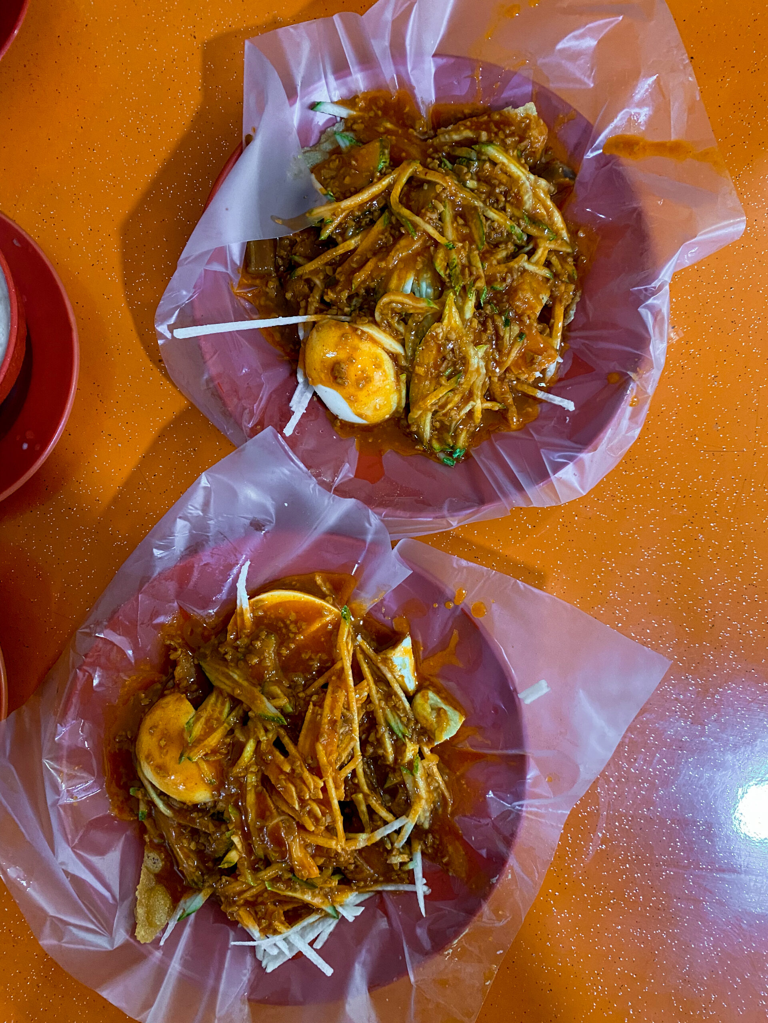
which one is more distant the shredded turnip strip seen at (247,325) or the spot at pixel (751,517)

The spot at pixel (751,517).

Using depth, how far is the spot at pixel (751,517) from the spot at pixel (11,831)?

426 millimetres.

Looking at this photo, is the boiled egg half seen at (169,751) farther from the camera than the spot at pixel (746,302)?

Nope.

What is the depth value of the spot at pixel (11,831)?

373 millimetres.

At what distance from the camera does the spot at pixel (9,613) appear?

430 millimetres.

